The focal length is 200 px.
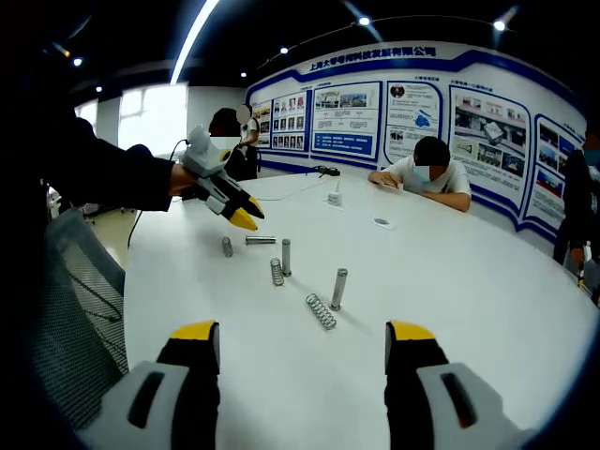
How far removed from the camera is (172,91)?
2.752 m

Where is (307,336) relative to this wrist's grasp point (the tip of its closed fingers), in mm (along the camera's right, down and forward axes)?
(0, 53, 70)

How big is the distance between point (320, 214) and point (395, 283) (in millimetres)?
305

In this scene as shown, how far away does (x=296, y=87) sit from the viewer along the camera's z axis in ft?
8.877

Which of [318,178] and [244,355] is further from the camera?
[318,178]

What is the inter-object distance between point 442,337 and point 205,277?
1.131ft

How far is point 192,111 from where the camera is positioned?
3.343 meters

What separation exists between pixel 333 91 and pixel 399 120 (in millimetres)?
1101

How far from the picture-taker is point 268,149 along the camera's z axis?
12.453 ft

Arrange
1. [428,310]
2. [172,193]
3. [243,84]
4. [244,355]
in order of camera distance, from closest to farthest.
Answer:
[244,355]
[428,310]
[172,193]
[243,84]

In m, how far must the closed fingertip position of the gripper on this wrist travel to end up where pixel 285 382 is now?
0.081

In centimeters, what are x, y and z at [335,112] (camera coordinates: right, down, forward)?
(44.2, -166.5, 236.4)

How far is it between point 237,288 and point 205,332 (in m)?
0.189

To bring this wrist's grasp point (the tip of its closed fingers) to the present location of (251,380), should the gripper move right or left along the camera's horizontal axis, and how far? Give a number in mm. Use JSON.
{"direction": "left", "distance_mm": 52}

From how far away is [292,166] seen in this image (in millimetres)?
3378

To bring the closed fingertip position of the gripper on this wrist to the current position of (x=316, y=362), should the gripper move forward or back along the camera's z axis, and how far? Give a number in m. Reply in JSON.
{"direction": "forward", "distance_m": 0.039}

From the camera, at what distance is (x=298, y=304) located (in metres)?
0.240

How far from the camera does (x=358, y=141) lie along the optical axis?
2265mm

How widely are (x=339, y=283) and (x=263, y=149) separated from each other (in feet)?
13.869

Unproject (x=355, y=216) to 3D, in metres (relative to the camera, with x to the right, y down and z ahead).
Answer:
(0.147, -0.044, 0.540)

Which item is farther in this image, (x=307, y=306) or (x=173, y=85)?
(x=173, y=85)

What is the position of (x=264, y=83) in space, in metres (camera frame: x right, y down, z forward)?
(-0.821, -3.147, 3.286)

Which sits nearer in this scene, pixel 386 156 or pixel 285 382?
pixel 285 382

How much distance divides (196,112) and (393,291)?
494.8 cm

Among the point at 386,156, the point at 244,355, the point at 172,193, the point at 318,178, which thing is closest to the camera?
the point at 244,355

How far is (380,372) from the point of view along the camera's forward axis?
5.84 inches

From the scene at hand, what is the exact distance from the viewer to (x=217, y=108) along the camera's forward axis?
371.8 centimetres
